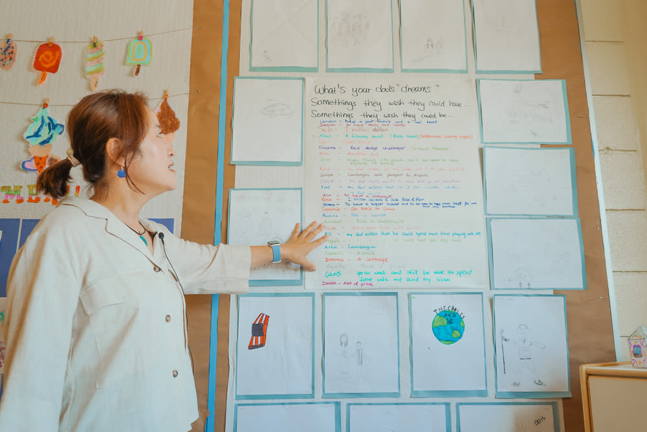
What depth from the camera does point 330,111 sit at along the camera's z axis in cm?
157

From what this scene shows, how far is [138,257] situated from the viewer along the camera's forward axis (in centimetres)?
104

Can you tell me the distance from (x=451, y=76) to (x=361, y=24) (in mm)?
416

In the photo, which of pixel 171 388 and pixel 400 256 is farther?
pixel 400 256

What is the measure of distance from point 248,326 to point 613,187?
1485 millimetres

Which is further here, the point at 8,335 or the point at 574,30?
the point at 574,30

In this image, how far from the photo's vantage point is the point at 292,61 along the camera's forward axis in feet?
5.21

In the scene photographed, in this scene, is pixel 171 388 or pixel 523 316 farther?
pixel 523 316

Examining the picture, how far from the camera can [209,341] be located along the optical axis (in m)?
1.44

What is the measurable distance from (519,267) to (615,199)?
471 mm

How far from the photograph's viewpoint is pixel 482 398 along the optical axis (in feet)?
4.73

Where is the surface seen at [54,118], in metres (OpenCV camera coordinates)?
(-1.04, -0.37, 1.55)

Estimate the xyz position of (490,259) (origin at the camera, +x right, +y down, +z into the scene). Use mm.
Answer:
(627, 162, 1508)

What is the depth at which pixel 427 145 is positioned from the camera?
156cm

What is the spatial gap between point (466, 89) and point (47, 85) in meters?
1.65

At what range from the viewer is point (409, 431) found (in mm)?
1417

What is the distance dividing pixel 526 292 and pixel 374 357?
61 cm

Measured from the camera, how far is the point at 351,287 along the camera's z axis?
148 cm

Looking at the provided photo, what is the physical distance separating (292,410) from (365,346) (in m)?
0.34

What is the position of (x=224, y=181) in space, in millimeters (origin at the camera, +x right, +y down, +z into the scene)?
(-376, -132, 1522)

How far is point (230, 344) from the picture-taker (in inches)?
56.8
